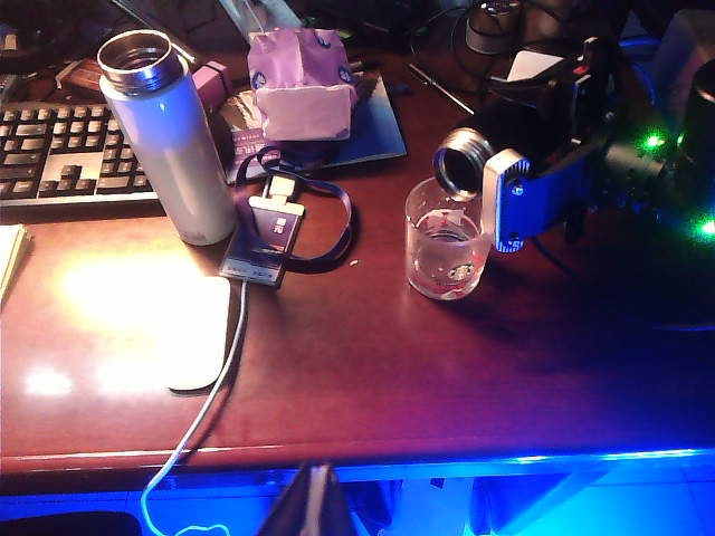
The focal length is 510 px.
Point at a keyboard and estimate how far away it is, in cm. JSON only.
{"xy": [65, 155], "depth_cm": 55.7}
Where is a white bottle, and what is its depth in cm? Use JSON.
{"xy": [148, 86], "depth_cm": 36.9}
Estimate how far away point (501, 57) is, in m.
0.685
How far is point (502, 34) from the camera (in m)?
0.667
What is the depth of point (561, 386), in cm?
42.8
